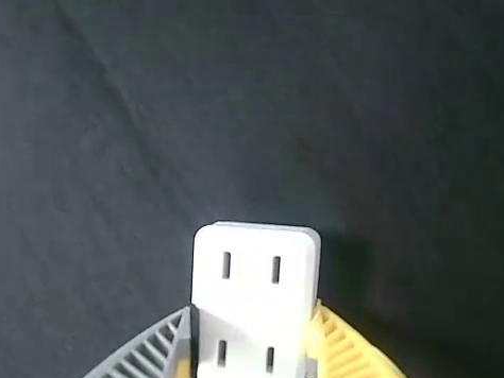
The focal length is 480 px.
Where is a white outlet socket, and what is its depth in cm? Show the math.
Location: (255, 280)
Edge pixels: (199, 328), (305, 336)
Span in pixels = √((305 − 199)² + (336 − 328)²) = 106 px
Real span ≈ 2.8 cm
Distance from the camera = focal length × real span / span in pixels = 480 × 2.8 / 106 = 12.7 cm
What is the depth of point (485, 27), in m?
0.133
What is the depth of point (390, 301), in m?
0.153
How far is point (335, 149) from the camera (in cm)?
15.1
